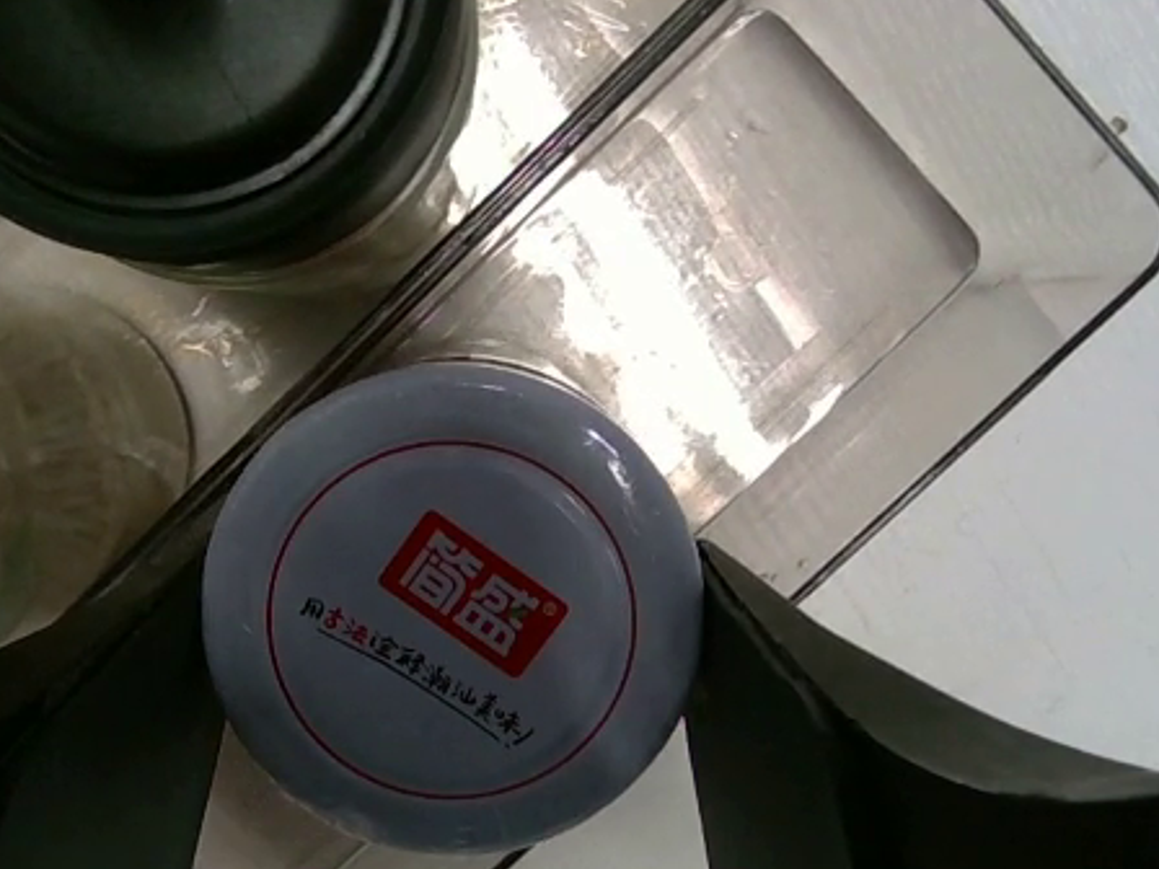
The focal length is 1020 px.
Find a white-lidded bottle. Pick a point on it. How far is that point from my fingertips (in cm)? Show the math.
Where the fingertips would meet: pixel (459, 560), depth ≈ 14.9 cm
White-lidded bottle: pixel (448, 614), depth ≈ 12.1 cm
Ahead = object depth - fingertip depth = 12.1 - 14.9 = -2.8 cm
Right of the fingertips ≈ 0.0 cm
Down from the fingertips ≈ 0.3 cm
Straight-line distance = √(ahead² + right² + down²) = √((-2.8)² + 0.0² + 0.3²) = 2.8 cm
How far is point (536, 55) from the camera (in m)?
0.208
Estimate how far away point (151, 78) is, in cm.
9.7
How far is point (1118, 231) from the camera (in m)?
0.213
